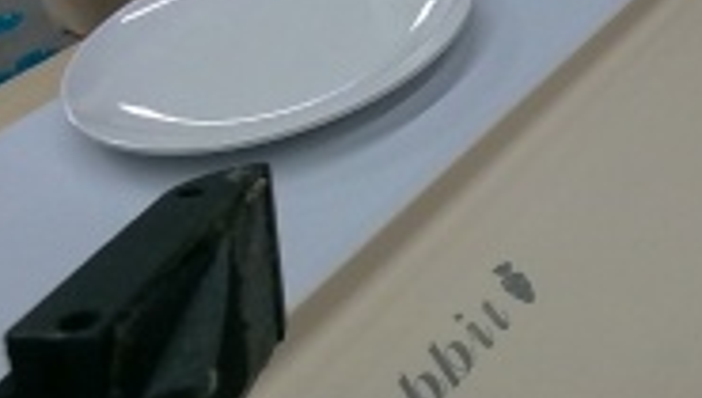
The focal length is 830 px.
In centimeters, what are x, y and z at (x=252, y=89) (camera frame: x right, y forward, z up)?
(-4.3, 39.7, 5.1)

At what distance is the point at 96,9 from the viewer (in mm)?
2012

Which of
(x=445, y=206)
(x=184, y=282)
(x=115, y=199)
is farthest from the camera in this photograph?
(x=115, y=199)

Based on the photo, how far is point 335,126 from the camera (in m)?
0.360

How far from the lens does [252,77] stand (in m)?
0.406

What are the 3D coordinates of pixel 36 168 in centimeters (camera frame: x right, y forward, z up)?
(-13.3, 39.4, 1.4)

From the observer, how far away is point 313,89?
38.4cm

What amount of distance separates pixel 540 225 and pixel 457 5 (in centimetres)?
15.6

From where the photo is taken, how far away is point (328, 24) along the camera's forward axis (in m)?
0.432

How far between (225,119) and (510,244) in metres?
0.159

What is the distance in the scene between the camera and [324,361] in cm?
25.9

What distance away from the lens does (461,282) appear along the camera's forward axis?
0.880 feet

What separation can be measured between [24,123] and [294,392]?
0.242 metres

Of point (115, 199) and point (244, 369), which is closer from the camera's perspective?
point (244, 369)

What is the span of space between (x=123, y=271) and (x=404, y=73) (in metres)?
0.289

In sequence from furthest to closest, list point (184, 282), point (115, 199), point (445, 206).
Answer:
point (115, 199) > point (445, 206) > point (184, 282)

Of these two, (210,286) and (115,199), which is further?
(115,199)

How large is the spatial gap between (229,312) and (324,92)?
0.296 metres

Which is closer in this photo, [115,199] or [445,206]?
[445,206]

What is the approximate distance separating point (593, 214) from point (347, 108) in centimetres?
11.9

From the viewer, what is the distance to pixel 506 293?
25.8 centimetres

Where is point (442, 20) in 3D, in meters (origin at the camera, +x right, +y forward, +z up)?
(0.044, 0.392, 0.086)

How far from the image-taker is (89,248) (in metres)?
0.338
